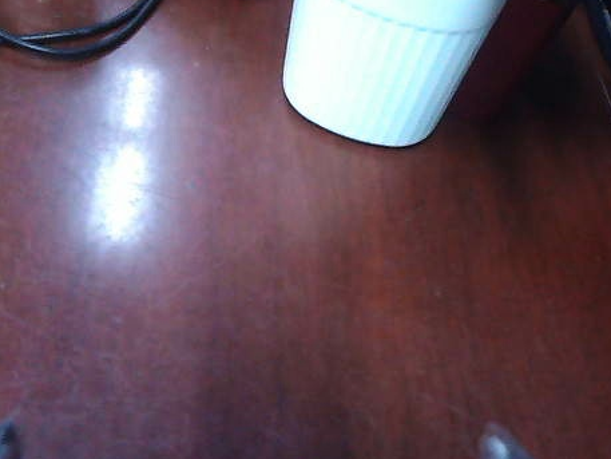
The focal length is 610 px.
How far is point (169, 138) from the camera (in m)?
0.286
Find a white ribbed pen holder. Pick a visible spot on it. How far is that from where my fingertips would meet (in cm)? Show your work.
Where the fingertips would meet: pixel (250, 455), depth ≈ 9.5 cm
White ribbed pen holder: pixel (387, 48), depth ≈ 25.1 cm
Forward = object depth - fingertip depth = 25.1 - 9.5 = 15.6 cm
Right of the fingertips ≈ 4.1 cm
Down from the fingertips ≈ -10.5 cm
Total distance = √(forward² + right² + down²) = √(15.6² + 4.1² + (-10.5)²) = 19.2 cm
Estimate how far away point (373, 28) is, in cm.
24.5
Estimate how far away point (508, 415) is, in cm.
24.5
